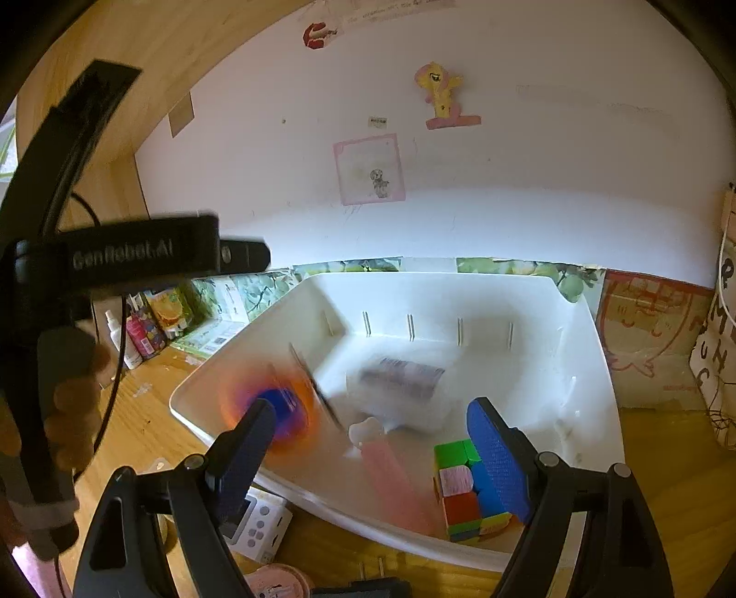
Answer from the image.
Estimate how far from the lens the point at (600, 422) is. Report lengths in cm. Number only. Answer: 11.6
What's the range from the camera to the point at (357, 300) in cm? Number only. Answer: 34.7
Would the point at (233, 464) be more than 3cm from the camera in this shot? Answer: yes
